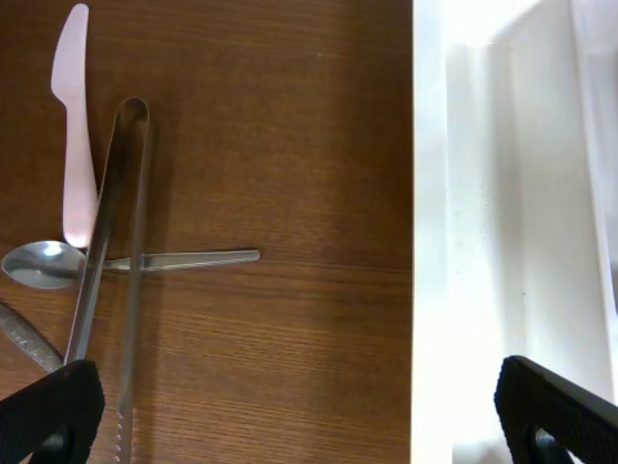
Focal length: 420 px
- If we only count the gripper's forward direction, how far is the pale plastic knife seen at (x=67, y=63) from the fingertips? Roughly is fine. Answer in a sentence.
- The pale plastic knife seen at (x=67, y=63) lies ahead of the gripper tips, along the gripper axis, by 228 mm.
- In the tool frame, what's the up-or-down component of the offset to the pale plastic knife seen at (x=67, y=63) from the tool axis? Roughly is fine. Answer in a sentence.
- In the tool frame, the up-or-down offset from the tool line to the pale plastic knife seen at (x=67, y=63) is 52 mm up.
- If you want to line up with the pale plastic knife seen at (x=67, y=63), is it a left or a right move? Answer in a sentence.
- The side of the gripper that the pale plastic knife seen at (x=67, y=63) is on is the left.
